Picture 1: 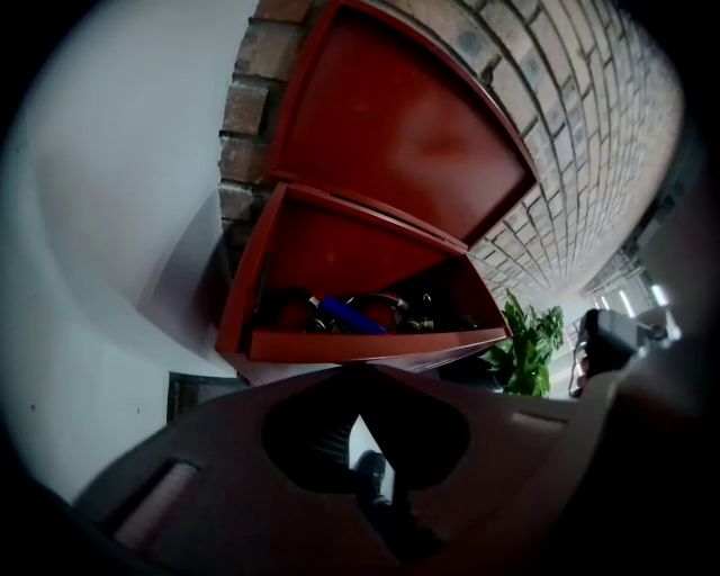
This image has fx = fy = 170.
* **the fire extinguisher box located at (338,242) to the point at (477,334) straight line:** 21.8 centimetres
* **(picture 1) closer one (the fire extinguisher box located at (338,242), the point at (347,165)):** the point at (347,165)
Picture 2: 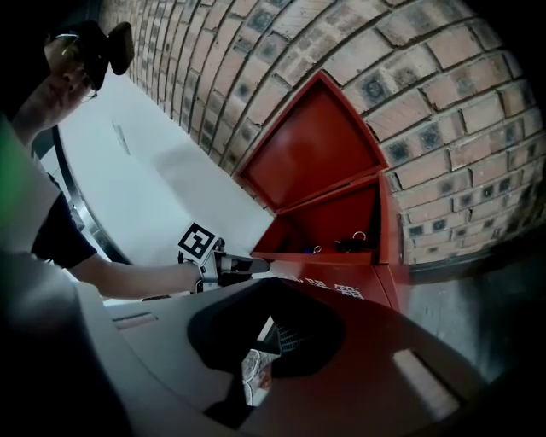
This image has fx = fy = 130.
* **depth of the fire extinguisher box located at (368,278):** 12.4 centimetres
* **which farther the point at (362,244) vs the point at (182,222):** the point at (182,222)
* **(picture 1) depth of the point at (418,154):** 16.5 centimetres
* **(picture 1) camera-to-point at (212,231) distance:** 18.6 centimetres
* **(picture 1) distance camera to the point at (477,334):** 16.3 centimetres
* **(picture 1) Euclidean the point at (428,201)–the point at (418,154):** 7.4 centimetres
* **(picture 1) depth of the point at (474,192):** 21.2 centimetres
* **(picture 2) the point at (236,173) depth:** 44.7 centimetres
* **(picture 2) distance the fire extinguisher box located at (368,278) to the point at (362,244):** 8.9 centimetres
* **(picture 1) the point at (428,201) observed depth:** 22.1 centimetres
